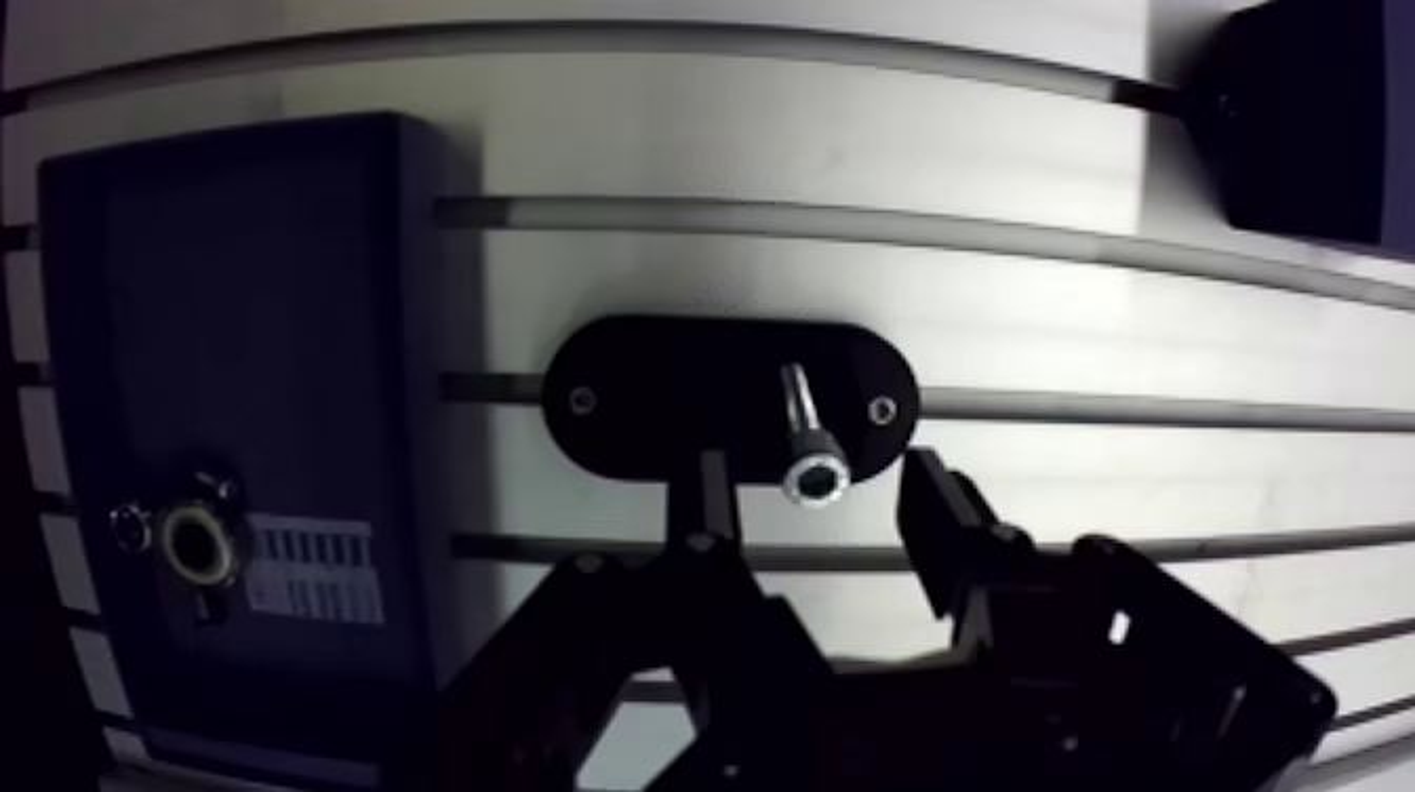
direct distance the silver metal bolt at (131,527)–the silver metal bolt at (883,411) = 0.24 metres
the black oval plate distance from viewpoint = 0.22 metres
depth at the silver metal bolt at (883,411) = 0.22 metres
